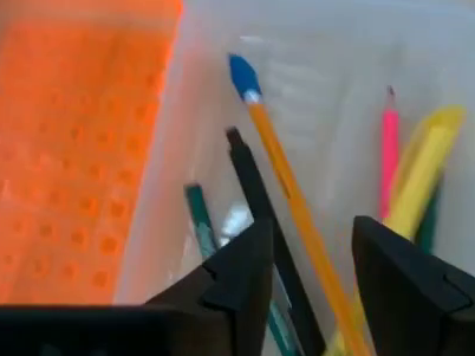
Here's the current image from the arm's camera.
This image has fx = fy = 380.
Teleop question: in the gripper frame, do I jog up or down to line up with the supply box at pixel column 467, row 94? up
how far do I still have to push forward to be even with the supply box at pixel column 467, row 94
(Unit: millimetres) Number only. 84
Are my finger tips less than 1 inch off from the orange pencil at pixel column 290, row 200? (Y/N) N
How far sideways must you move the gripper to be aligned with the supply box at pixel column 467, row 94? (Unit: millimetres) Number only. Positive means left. -77
